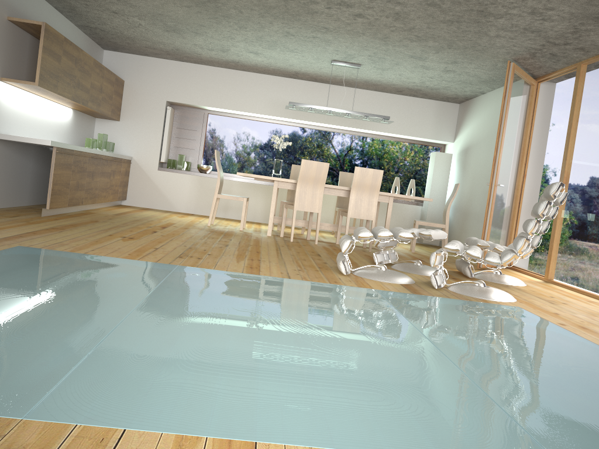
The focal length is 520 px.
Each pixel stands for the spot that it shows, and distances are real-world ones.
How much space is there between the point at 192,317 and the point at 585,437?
5.28ft

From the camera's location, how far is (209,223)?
22.7ft

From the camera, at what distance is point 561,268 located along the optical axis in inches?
219

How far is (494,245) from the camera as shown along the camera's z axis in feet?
16.8

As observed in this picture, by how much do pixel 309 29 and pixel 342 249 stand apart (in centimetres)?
287

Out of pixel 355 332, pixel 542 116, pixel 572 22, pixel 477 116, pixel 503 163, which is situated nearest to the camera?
pixel 355 332

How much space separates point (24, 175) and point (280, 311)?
4.77 meters

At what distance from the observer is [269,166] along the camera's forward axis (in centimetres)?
908

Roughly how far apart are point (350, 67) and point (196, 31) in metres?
2.13

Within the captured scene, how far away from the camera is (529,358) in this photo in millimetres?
2485

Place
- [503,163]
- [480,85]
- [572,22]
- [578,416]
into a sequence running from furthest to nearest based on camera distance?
[480,85] → [503,163] → [572,22] → [578,416]

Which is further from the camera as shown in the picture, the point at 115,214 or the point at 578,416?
the point at 115,214

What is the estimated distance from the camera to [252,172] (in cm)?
907

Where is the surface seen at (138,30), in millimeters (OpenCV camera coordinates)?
(-2144, -2372, 6897)

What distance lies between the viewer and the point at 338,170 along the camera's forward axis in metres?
9.17

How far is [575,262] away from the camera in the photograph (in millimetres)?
5341

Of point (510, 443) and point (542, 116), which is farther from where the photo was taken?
point (542, 116)

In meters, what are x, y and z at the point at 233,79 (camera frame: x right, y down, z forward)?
(-1.08, -2.13, 8.54)

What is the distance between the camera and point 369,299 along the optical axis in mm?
3398

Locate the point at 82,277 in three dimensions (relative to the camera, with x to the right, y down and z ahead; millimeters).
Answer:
(-1213, 387, 2901)

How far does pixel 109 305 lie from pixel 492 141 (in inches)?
247

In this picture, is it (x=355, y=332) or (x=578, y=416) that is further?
(x=355, y=332)

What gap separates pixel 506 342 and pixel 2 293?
250cm
